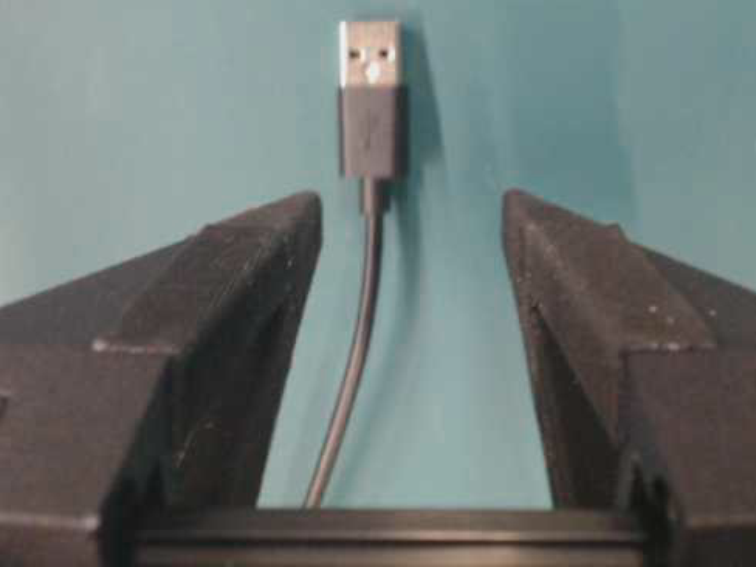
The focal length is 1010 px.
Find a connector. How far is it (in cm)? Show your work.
Location: (374, 90)
Edges: (373, 22), (373, 180)
Apparent span = 180 - 22 = 158 px
Physical span ≈ 3.2 cm
Depth = focal length · physical span / apparent span = 1010 · 3.2 / 158 = 20.5 cm
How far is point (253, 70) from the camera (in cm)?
21.0
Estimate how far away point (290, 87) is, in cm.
21.1
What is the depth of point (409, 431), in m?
0.218
